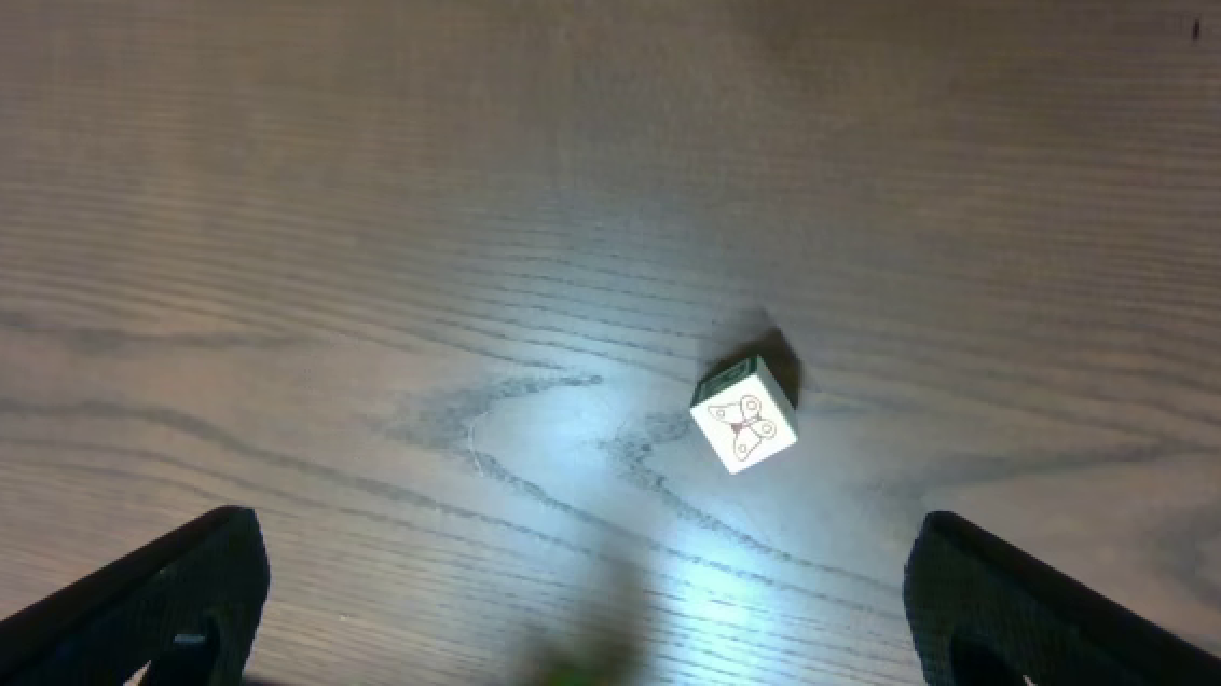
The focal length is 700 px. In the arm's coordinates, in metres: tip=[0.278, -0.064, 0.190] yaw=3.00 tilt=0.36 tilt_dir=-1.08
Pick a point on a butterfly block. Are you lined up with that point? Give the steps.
Butterfly block: at (743, 413)
Spot straight below the gripper: (684, 302)
Offset right in the image ≈ 0.025 m
Offset up in the image ≈ -0.036 m
Image right, in the arm's axes = (cos(yaw), sin(yaw)) = (cos(3.00), sin(3.00)) = (-0.990, 0.141)
Image up, in the arm's axes = (-sin(yaw), cos(yaw)) = (-0.141, -0.990)
Move = offset right * image right + offset up * image up = 0.025 * (-0.990, 0.141) + (-0.036) * (-0.141, -0.990) = (-0.020, 0.039) m
New position = tip + move = (0.278, -0.064) + (-0.020, 0.039) = (0.258, -0.025) m
Distance to move = sqrt((-0.020)^2 + 0.039^2) = 0.044 m
Lined up (within 0.02 m)? 0.044 >= 0.02, so no
